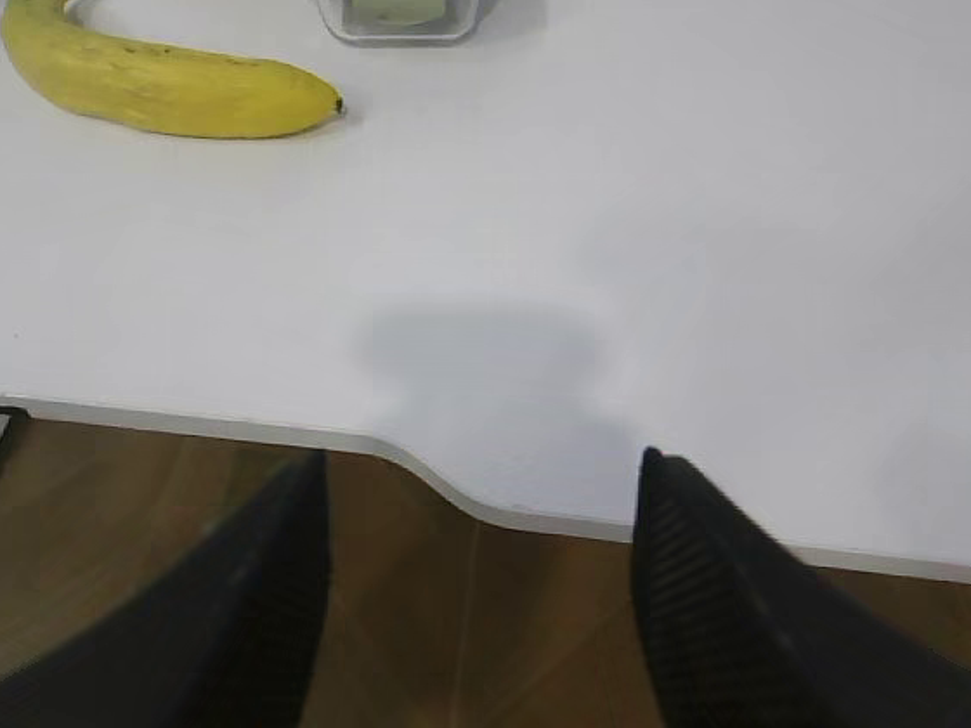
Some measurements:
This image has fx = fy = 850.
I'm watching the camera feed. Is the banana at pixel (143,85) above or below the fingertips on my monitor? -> In the image, the banana at pixel (143,85) is above the fingertips.
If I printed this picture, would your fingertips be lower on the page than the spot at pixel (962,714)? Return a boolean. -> False.
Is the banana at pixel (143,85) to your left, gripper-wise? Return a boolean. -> True
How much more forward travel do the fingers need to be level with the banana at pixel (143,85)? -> Around 12.9 in to go.
